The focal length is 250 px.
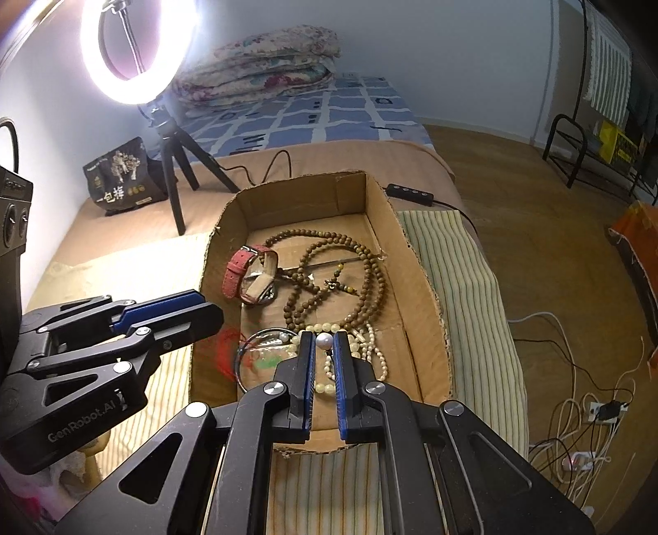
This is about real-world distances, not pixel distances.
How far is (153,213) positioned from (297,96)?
77.5cm

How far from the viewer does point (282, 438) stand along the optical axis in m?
0.067

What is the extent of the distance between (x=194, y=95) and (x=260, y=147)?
0.708 m

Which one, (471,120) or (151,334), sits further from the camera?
(471,120)

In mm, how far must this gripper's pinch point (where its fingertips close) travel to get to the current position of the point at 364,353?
83

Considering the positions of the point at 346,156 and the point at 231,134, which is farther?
the point at 231,134

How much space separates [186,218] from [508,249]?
0.889 m

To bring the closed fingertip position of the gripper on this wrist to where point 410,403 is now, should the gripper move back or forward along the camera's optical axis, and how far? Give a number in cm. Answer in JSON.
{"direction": "back", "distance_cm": 5.8}

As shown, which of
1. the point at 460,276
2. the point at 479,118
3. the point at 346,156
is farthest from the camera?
the point at 479,118

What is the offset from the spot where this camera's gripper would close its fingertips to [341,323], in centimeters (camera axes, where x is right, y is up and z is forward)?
(1.4, -0.7, 9.0)

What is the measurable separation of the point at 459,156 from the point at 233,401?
1.341 meters

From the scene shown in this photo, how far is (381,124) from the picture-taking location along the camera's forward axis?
560 mm

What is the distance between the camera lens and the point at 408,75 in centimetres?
107.3

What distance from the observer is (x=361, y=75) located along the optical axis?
1111 mm

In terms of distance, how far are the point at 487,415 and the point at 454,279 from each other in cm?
14.4

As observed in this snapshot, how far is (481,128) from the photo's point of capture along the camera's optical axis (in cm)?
123.3

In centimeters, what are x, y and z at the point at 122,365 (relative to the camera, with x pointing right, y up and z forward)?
(-7.5, -3.4, 6.8)

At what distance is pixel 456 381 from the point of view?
18.6 centimetres

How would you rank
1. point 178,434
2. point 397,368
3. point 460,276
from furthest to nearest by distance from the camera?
point 460,276, point 397,368, point 178,434

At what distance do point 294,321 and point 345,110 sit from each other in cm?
69.2

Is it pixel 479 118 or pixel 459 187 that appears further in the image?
pixel 479 118

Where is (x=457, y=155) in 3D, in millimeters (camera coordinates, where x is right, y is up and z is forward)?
(670, 593, 1043)

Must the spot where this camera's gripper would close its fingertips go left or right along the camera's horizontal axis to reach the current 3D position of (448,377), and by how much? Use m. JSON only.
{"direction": "right", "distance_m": 0.076}

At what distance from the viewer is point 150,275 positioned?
0.988 feet

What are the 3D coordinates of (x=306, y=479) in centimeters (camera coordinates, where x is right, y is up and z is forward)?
(-1.3, -16.2, 15.1)

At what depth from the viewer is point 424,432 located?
0.210ft

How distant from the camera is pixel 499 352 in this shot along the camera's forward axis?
0.198 m
